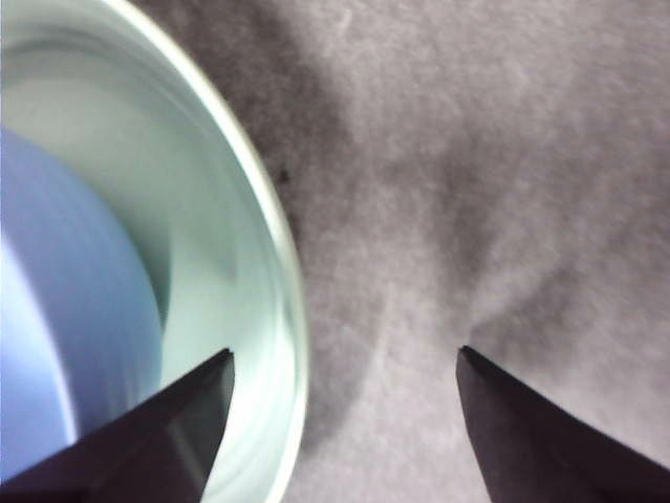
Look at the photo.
Question: distance between pixel (354, 344) and pixel (295, 442)? In mm, please.
Answer: 32 mm

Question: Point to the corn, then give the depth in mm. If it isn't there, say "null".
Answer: null

Question: Find a green plate. Give the pixel, then the depth in mm. If it isn't there, say "null".
Answer: (225, 224), 145 mm

